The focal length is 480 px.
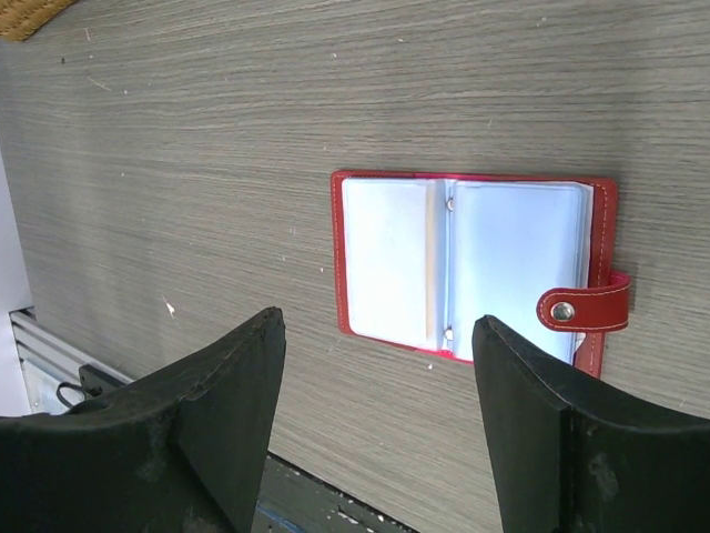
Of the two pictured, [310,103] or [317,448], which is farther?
[317,448]

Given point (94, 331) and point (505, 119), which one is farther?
point (94, 331)

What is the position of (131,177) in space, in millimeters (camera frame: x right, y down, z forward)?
(-196, -79, 436)

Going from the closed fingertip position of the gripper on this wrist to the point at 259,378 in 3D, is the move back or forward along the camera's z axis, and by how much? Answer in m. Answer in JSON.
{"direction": "back", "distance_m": 0.029}

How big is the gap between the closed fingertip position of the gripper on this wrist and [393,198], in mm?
127

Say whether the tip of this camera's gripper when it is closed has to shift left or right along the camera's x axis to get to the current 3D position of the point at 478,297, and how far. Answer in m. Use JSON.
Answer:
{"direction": "right", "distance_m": 0.057}

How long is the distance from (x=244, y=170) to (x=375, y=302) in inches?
5.48

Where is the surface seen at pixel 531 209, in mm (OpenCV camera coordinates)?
(82, -27, 217)

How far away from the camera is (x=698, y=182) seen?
18.3 centimetres

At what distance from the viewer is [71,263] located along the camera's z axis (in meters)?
0.555

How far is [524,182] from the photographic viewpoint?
21.9cm

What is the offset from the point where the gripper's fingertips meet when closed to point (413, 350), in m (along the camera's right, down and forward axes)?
(0.028, 0.033, 0.138)

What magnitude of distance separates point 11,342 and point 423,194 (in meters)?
0.723

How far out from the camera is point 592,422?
6.3 cm

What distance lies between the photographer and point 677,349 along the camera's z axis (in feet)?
0.659

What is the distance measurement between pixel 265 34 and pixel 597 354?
0.266 meters

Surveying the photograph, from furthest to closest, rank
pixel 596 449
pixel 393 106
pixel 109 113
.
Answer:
pixel 109 113 > pixel 393 106 > pixel 596 449

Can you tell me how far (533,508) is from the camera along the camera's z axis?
0.087 meters

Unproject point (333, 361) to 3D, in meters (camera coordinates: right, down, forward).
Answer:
(-0.014, 0.066, 0.335)

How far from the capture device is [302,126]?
0.993 feet

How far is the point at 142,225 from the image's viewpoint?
1.456ft

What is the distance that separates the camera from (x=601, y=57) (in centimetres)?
19.4

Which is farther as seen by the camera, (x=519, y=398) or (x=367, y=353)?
(x=367, y=353)

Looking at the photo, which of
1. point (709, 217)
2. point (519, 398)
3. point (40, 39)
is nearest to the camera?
point (519, 398)

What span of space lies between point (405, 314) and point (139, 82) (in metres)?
0.294

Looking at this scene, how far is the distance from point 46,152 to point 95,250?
120 mm

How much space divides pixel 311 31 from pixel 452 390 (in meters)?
0.226
